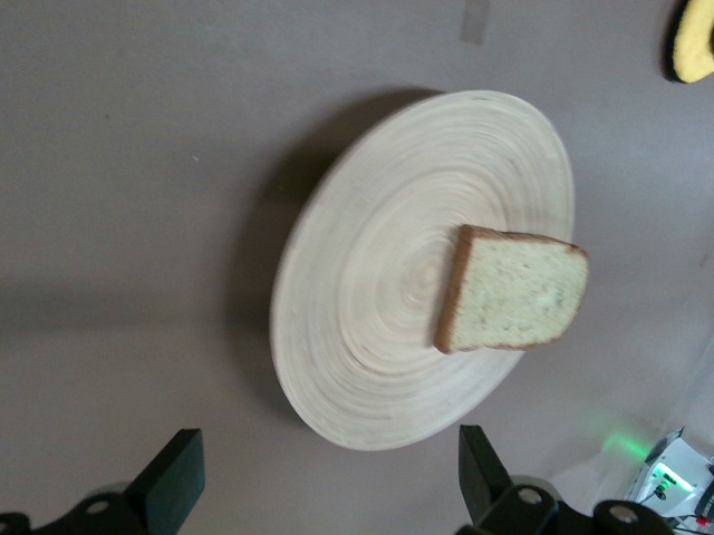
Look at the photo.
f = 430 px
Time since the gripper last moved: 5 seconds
How much distance separates the camera from the plate located at (368, 334) in cm?
35.3 centimetres
Which of these is closer to the viewer: the point at (363, 167) or the point at (106, 132)?
the point at (106, 132)
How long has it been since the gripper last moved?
5 seconds
How far is the point at (494, 343) from me, looking through this camera in cm?
40.7 centimetres
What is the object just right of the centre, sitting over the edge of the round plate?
A slice of bread
How far away from the viewer does the point at (75, 282) sit in cm?
23.6 centimetres
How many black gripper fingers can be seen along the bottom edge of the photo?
There are two black gripper fingers.
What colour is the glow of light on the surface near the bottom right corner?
The glow there is green.
